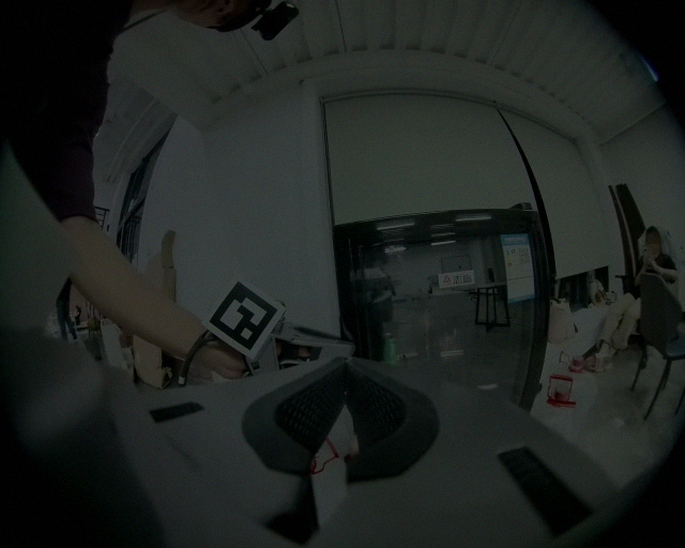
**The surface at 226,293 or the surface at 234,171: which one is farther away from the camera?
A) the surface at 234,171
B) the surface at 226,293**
A)

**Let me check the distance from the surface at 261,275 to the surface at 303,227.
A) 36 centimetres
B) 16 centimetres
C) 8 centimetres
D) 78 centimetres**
A)

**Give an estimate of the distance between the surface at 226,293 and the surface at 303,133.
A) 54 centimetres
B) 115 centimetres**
B)

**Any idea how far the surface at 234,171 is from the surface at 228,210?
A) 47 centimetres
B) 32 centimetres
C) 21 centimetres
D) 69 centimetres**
B)

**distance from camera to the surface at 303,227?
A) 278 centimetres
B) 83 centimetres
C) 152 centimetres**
B)

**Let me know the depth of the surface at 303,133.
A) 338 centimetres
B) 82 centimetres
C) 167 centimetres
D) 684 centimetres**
B)

